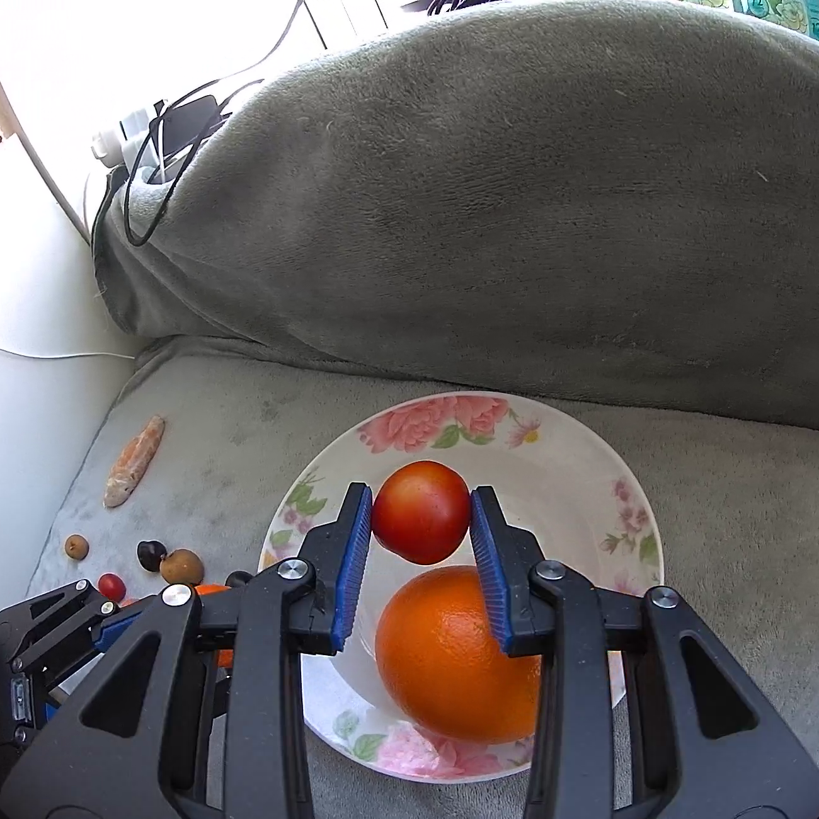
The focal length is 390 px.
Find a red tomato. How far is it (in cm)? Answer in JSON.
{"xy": [421, 508], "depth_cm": 11.1}
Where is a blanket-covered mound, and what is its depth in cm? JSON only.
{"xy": [540, 220], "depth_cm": 13.0}
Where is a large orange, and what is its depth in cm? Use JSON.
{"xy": [451, 655], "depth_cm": 9.5}
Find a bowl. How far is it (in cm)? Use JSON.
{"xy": [571, 441], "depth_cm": 16.4}
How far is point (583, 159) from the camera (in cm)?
10.3
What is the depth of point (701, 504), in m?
0.15
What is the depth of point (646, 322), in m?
0.15
